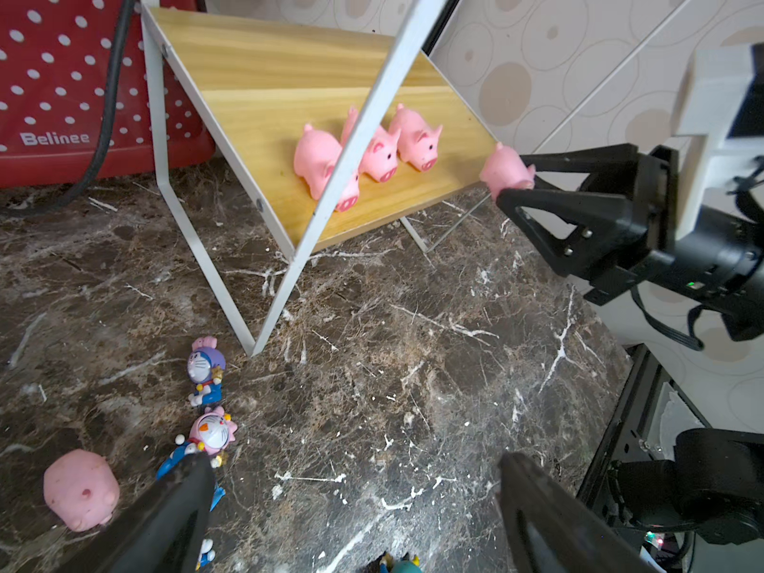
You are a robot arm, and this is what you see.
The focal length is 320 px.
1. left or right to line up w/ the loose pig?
left
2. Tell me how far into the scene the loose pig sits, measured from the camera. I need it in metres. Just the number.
0.198
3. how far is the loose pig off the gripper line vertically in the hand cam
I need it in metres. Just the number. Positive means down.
+0.106
